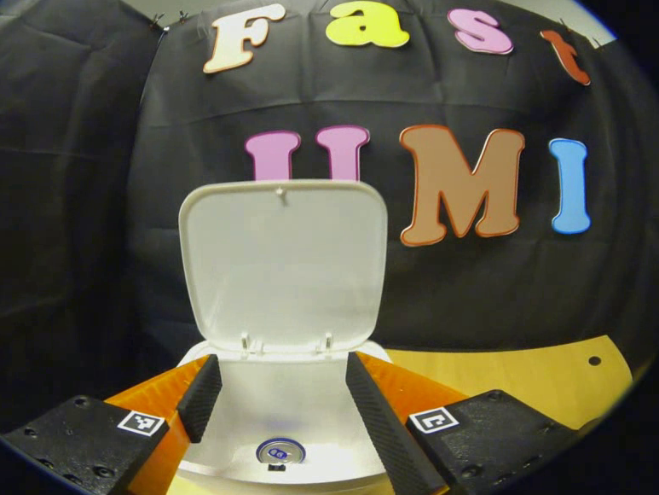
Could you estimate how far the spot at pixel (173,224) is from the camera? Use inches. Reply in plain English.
The spot at pixel (173,224) appears at a camera distance of 27.5 in.
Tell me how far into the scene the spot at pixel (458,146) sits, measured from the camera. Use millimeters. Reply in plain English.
From the viewpoint of this photo, the spot at pixel (458,146) is 519 mm away.
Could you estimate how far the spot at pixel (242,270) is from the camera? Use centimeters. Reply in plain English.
The z-distance from the camera to the spot at pixel (242,270) is 23.9 cm.
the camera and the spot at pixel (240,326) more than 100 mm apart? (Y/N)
Y
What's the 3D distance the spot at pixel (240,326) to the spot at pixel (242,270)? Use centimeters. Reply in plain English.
The estimated distance from the spot at pixel (242,270) to the spot at pixel (240,326) is 7.5 cm.
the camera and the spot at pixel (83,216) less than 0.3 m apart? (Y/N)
N
